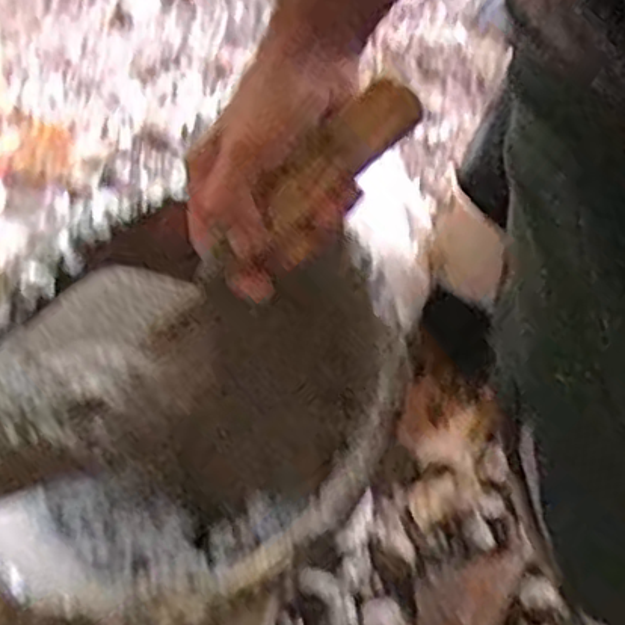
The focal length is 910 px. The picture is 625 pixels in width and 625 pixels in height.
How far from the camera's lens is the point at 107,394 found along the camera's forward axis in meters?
0.44

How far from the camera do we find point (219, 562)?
0.57 m

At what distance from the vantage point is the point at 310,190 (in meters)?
0.43

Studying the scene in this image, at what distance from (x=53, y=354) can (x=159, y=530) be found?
205 millimetres

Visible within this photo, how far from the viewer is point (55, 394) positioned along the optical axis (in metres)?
0.43

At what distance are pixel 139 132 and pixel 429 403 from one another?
362mm

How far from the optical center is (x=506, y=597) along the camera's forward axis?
0.71m

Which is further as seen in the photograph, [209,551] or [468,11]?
[468,11]

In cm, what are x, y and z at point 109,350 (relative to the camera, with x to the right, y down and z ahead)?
(-10.0, 1.8, 45.1)

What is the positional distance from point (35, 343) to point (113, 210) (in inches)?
6.20

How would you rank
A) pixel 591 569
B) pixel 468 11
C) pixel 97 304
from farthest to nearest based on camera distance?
pixel 468 11 > pixel 591 569 > pixel 97 304

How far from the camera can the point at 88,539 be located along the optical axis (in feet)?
2.00

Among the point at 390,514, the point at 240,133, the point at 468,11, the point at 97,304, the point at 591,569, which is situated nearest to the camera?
the point at 240,133

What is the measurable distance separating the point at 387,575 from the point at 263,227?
1.273 ft

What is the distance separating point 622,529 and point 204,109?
52.3 centimetres

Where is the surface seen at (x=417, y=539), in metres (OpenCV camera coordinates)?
(0.080, 0.173, 0.723)

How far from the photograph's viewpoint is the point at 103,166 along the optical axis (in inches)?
32.36

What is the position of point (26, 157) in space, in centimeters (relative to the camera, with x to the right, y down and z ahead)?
(-26.3, -14.3, 82.1)

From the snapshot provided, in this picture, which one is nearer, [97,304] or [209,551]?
[97,304]

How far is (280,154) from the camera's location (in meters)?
0.42

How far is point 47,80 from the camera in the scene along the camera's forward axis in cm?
85.0

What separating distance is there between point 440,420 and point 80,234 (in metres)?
0.33

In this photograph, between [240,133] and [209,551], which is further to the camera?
[209,551]
